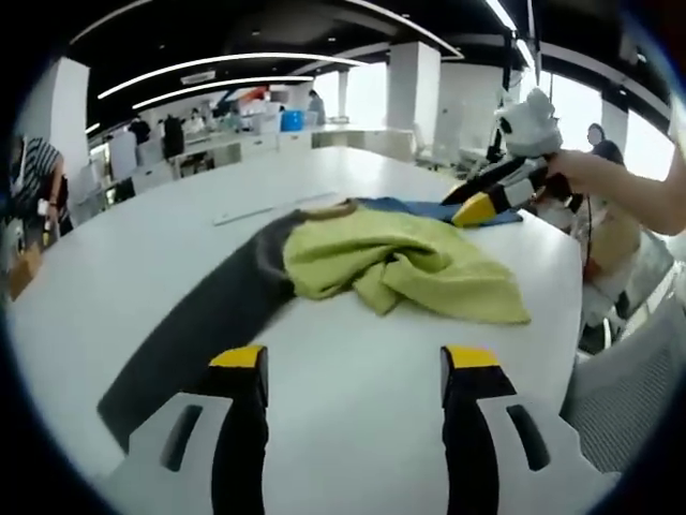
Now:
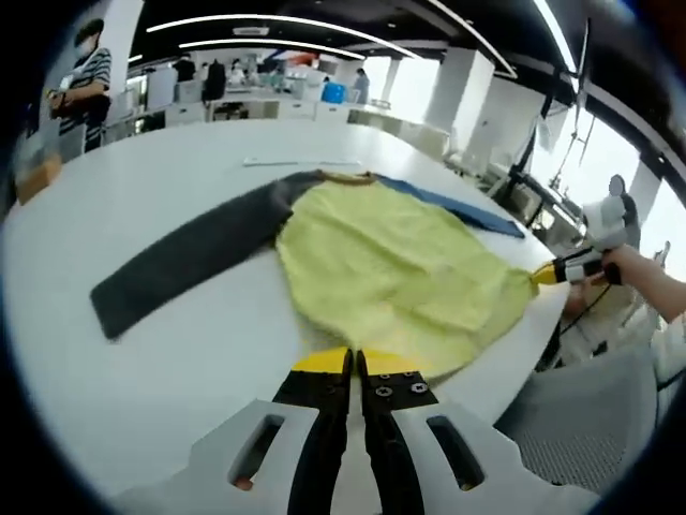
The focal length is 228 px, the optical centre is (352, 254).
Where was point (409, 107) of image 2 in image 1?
[368, 116]
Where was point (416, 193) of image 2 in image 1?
[405, 208]
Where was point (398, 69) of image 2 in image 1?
[347, 81]
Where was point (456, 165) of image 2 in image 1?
[428, 161]
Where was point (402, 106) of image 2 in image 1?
[360, 117]
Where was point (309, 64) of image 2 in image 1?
[261, 98]
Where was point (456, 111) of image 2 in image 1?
[413, 106]
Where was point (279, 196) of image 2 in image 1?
[262, 252]
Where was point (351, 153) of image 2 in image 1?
[323, 182]
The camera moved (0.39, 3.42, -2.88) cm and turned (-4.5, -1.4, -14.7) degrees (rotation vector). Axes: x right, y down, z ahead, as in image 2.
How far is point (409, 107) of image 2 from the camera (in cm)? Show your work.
Match in image 1: (368, 116)
Lens distortion: too large to triangulate
Estimated depth ≈ 441.1 cm
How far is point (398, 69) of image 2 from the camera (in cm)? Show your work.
Match in image 1: (347, 81)
Lens distortion: too large to triangulate
Estimated depth ≈ 433.9 cm
